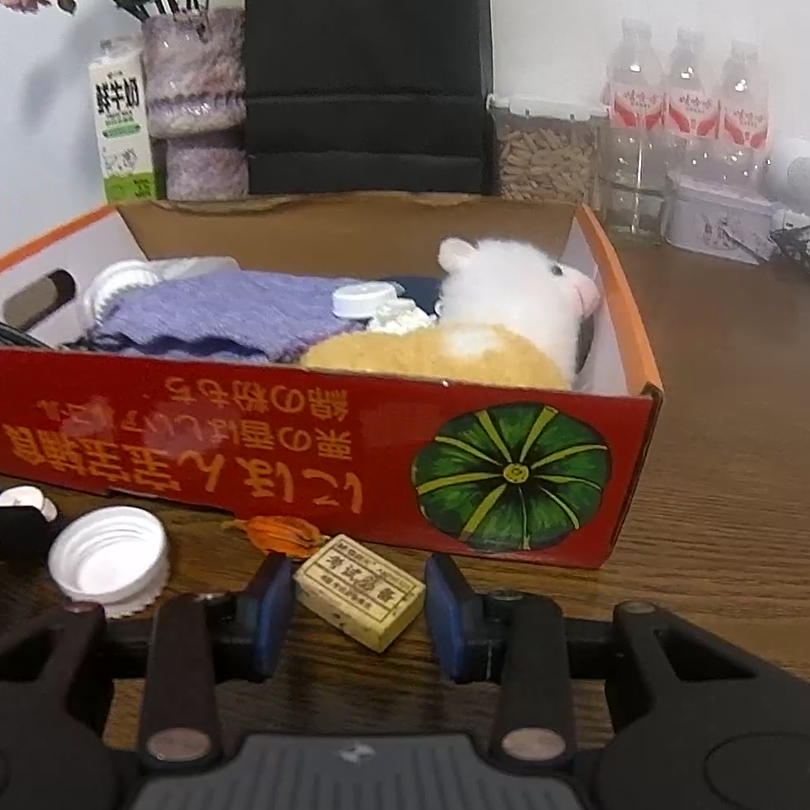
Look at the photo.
**Should the photographer's focus distance for the small beige printed block located at 359,590 be set farther or nearer compared with that for the purple knit?
1. nearer
2. farther**
1. nearer

**Is the purple knit closer to the left or right edge of the photo?
1. right
2. left**
2. left

**After rotating the image 180 degrees, would the plush toy be shown higher than the small beige printed block located at 359,590?
1. no
2. yes**
1. no

**Suppose the plush toy is rotated so it points at the purple knit. Does it then point left or right in the camera's view?
1. left
2. right**
1. left

**Between the claim that the plush toy is further left than the small beige printed block located at 359,590 and the claim that the small beige printed block located at 359,590 is further left than the plush toy, which is mistaken, the first claim or the second claim?
1. the first claim
2. the second claim**
1. the first claim

**If this photo were cut into a left photo and a right photo, which one, right or left, would the box located at 164,440 mostly be missing from?
1. right
2. left**
1. right

